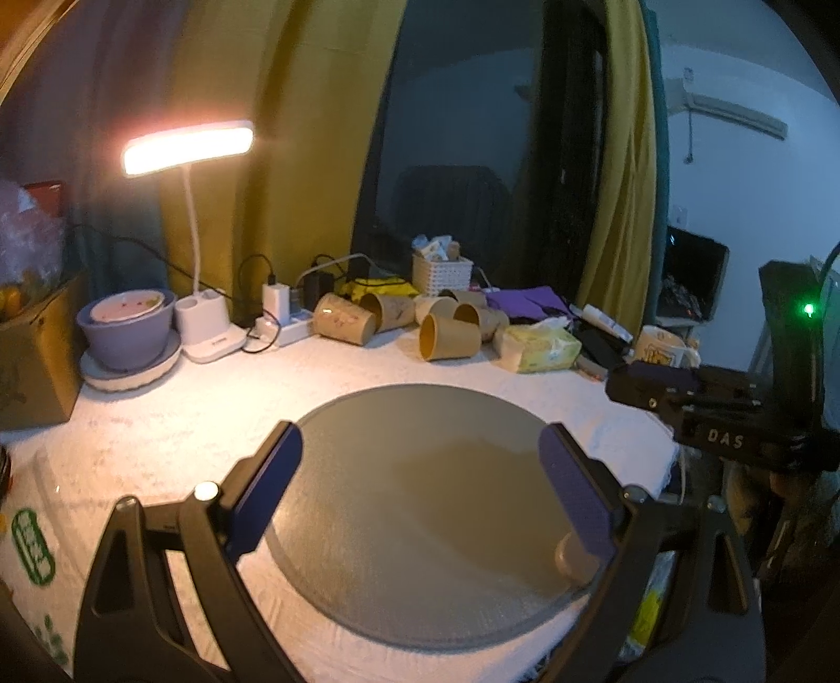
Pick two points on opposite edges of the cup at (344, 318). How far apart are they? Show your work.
Actual span ~ 6.2 cm
Edge pixels: (335, 339), (352, 303)
Apparent span = sqrt((352 - 335)**2 + (339 - 303)**2) = 40 px
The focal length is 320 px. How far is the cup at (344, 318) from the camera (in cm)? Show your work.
Distance from the camera = focal length * actual span / apparent span = 320 * 6.2 / 40 = 49.6 cm
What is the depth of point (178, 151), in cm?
22.2
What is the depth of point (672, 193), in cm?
139.1
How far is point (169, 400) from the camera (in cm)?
29.7
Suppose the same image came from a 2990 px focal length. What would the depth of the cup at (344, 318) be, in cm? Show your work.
Distance from the camera = focal length * actual span / apparent span = 2990 * 6.2 / 40 = 463.4 cm
